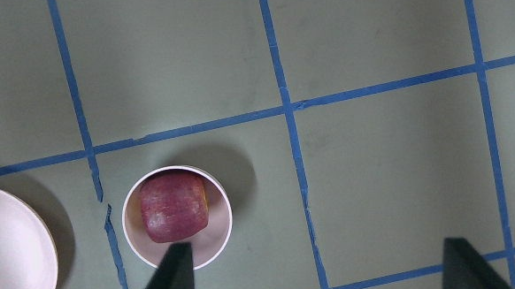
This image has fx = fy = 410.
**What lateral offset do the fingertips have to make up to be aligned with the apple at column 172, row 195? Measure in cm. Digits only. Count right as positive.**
-13.6

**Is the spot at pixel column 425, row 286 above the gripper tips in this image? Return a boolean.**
false

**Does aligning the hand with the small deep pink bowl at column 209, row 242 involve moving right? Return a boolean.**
false

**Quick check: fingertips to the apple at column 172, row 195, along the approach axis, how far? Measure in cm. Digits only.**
27.4

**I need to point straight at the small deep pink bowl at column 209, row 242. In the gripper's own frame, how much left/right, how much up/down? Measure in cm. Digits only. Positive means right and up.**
(-10.3, -13.9)

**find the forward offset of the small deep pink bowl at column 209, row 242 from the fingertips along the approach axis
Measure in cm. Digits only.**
30.5

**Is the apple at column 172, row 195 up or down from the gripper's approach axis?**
down

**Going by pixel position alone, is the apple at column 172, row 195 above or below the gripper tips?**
above

